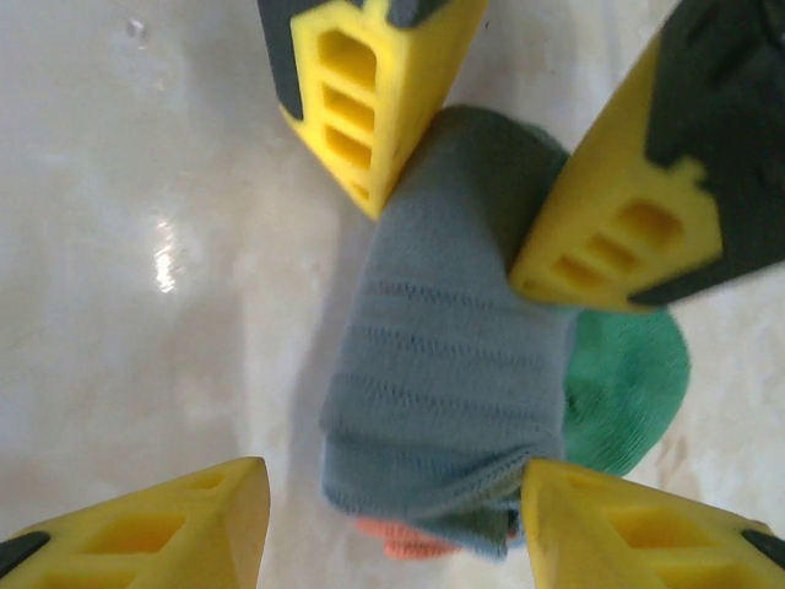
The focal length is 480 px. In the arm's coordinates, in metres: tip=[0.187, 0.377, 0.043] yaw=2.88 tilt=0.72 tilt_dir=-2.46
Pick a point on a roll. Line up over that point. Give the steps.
Roll: pixel (443, 368)
Spot straight below the gripper: (394, 481)
Gap right in the image ≈ 0.010 m
Gap up in the image ≈ 0.022 m
Image right, in the arm's axes = (cos(yaw), sin(yaw)) = (cos(2.88), sin(2.88)) = (-0.966, 0.259)
Image up, in the arm's axes = (-sin(yaw), cos(yaw)) = (-0.259, -0.966)
Move = gap right × image right + gap up × image up = 0.010 × (-0.966, 0.259) + 0.022 × (-0.259, -0.966) = (-0.015, -0.019) m
Target = tip + move = (0.187, 0.377) + (-0.015, -0.019) = (0.172, 0.358) m
Length of the move = √((-0.015)² + (-0.019)²) = 0.024 m
Already lined up (within 0.02 m)? 0.024 ≥ 0.02, so no
